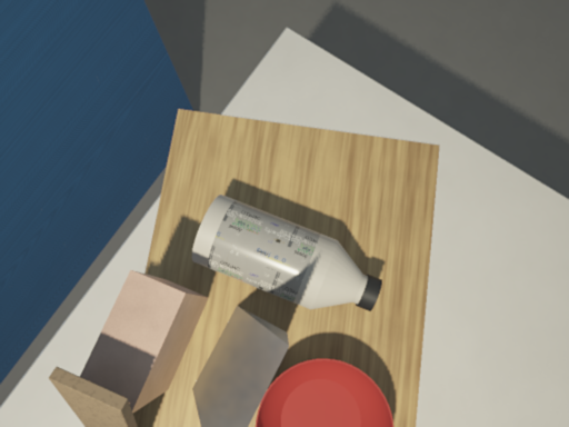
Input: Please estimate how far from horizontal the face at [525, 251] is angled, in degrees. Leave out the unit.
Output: 0
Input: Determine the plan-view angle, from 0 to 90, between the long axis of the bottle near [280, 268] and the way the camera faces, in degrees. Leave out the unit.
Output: 68
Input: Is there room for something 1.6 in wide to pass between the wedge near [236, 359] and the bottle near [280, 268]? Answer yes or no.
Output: No
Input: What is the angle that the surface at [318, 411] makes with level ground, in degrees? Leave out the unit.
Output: 0
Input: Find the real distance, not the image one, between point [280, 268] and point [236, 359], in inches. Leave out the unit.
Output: 3.2
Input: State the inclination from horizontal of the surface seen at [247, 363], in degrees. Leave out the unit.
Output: 73
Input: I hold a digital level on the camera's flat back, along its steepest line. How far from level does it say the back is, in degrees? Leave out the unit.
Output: 12
